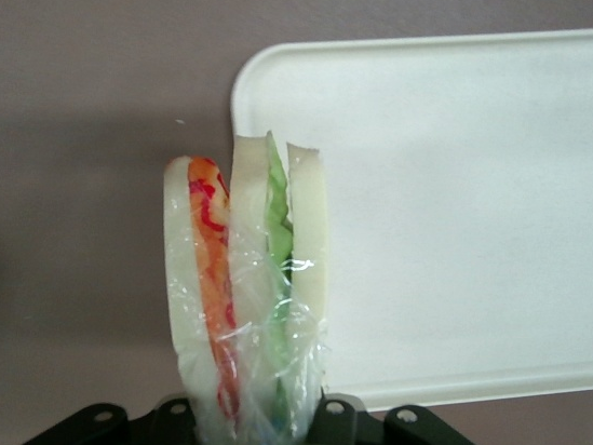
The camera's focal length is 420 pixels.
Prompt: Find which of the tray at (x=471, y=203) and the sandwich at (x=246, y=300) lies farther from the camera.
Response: The tray.

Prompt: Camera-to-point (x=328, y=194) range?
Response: 0.272 m.

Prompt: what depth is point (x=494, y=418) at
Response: 0.349 m.

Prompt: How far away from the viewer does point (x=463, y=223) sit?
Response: 0.287 m.

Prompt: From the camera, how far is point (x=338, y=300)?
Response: 0.298 m.

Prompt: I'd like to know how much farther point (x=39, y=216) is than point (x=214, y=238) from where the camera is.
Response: 0.133 m.

